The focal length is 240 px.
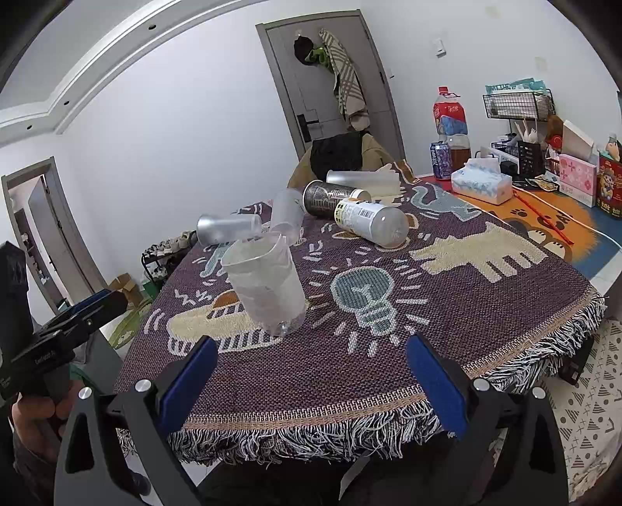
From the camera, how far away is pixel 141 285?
2.245 meters

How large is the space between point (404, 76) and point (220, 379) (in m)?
1.929

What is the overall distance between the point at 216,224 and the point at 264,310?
0.393 m

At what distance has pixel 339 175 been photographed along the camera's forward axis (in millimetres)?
597

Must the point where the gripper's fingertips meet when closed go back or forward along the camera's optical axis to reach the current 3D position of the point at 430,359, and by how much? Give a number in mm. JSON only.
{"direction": "back", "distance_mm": 43}

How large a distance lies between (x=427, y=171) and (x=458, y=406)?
1.873 metres

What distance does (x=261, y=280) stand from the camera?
0.718 ft

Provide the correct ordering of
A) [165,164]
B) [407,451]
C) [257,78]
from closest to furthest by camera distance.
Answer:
[407,451], [257,78], [165,164]

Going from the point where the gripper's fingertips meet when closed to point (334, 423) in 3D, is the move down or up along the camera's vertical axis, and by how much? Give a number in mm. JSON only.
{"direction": "down", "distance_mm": 88}

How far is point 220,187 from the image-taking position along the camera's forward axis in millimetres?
1839

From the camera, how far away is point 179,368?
8.1 centimetres

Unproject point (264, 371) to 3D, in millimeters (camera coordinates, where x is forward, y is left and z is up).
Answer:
(227, 48, -108)

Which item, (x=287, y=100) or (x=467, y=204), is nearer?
(x=467, y=204)

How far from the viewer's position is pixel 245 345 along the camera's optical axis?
26.6 centimetres

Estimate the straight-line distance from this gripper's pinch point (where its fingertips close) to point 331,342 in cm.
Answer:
11.8

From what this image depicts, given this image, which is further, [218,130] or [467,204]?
[218,130]

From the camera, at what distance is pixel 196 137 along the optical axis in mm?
1597

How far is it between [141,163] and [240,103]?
1044 mm

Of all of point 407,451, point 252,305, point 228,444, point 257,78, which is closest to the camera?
point 407,451

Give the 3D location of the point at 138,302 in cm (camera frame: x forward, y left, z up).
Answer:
(224.8, 201.6, -41.9)

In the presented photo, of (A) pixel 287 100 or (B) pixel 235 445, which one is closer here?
(B) pixel 235 445

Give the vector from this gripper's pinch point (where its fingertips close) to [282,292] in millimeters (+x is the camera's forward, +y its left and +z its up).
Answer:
(105, 29, 11)

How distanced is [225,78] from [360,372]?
2115mm

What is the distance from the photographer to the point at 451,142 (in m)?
0.557

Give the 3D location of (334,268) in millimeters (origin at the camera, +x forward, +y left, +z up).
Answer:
(355, -35, -3)

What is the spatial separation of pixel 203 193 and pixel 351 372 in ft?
6.680

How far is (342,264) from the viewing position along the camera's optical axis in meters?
0.358
